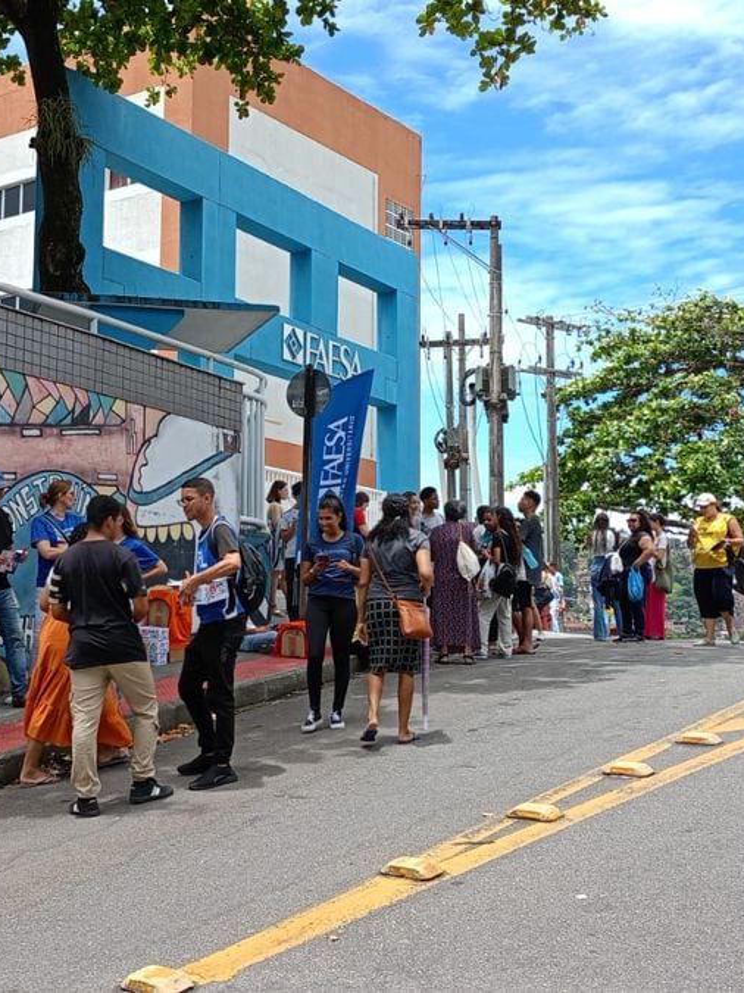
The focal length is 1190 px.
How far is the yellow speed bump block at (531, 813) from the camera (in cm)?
561.7
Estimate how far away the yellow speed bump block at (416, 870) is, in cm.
481.2
